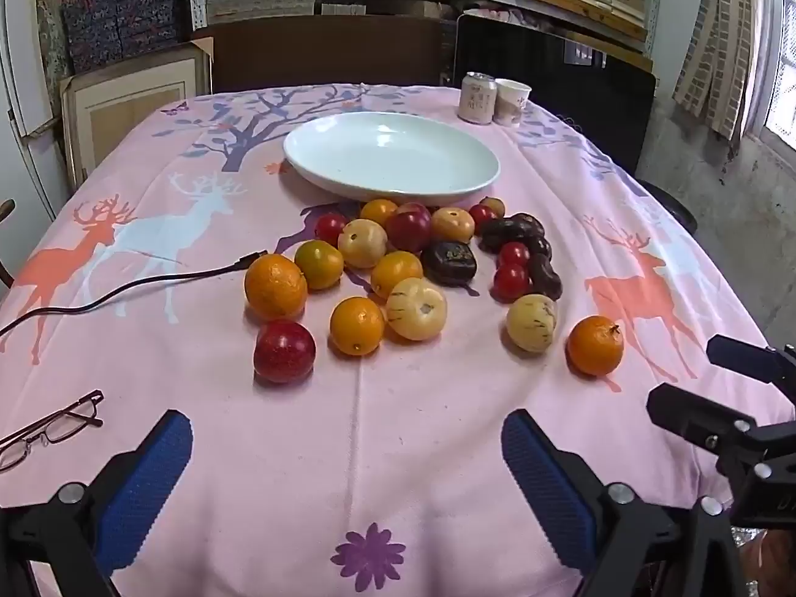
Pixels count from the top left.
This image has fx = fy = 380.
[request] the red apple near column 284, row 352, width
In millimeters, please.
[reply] roughly 36 millimeters
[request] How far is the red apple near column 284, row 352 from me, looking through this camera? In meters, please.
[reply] Around 0.216 meters.
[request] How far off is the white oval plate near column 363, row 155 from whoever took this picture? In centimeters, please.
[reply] I'd say 45.3 centimeters.
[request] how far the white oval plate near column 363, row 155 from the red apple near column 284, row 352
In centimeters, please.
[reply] The distance is about 32.9 centimeters.
